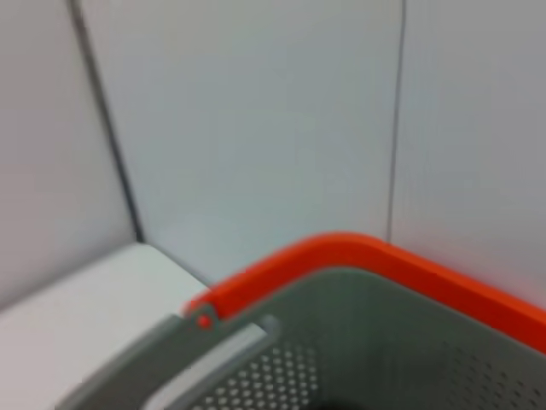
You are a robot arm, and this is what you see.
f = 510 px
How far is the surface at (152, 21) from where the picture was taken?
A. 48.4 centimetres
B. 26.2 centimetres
A
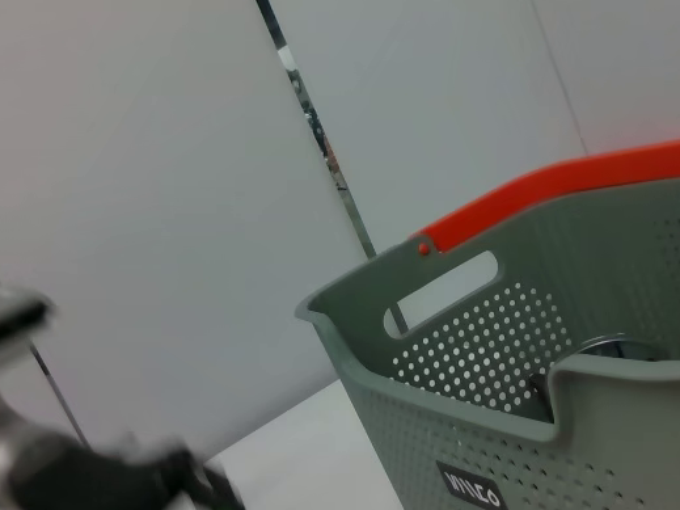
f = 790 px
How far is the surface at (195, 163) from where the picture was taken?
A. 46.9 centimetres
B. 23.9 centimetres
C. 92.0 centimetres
C
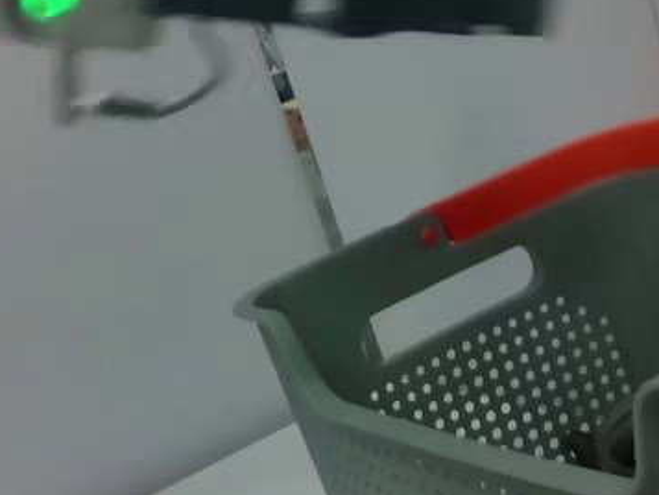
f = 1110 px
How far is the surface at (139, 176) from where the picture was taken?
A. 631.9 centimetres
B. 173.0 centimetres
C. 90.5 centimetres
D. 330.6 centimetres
C
